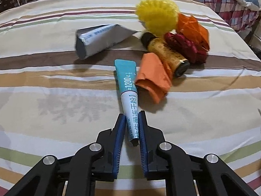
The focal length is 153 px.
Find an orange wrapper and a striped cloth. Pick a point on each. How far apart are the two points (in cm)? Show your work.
Orange wrapper: at (154, 79), depth: about 14.0 cm
Striped cloth: at (5, 87), depth: about 14.6 cm
Gap across the image: about 18.2 cm
Depth gap = 14.6 - 14.0 = 0.6 cm
Distance = sqrt(gap across the image^2 + depth gap^2) = sqrt(18.2^2 + 0.6^2) = 18.2 cm
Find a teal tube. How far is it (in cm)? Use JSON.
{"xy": [128, 97], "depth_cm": 13.0}
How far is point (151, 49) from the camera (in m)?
0.180
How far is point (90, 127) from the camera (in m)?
0.127
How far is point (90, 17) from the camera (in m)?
0.254
